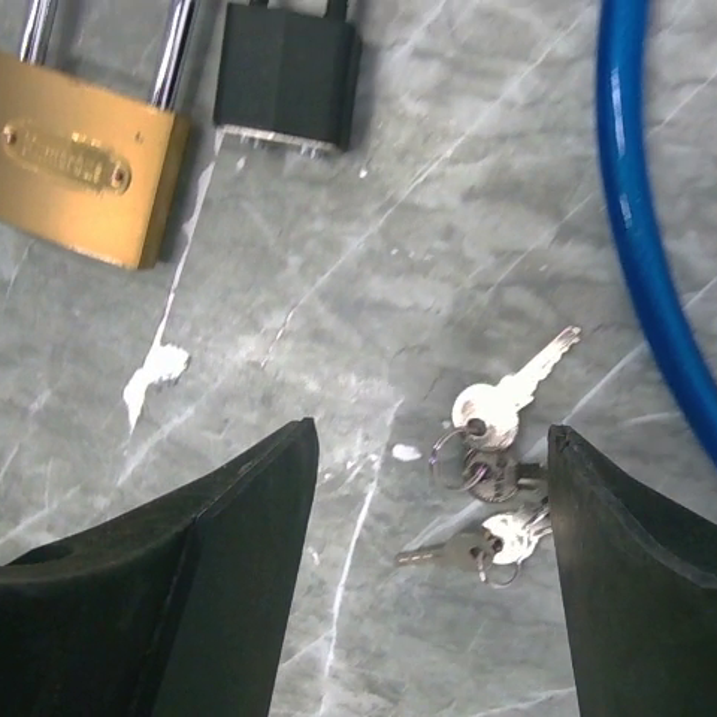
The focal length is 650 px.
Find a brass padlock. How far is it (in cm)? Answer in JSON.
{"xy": [75, 157], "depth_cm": 17.7}
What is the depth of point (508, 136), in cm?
17.5
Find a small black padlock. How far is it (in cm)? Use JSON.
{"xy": [286, 75], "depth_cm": 16.1}
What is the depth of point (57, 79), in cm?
17.3
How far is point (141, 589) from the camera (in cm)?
6.7
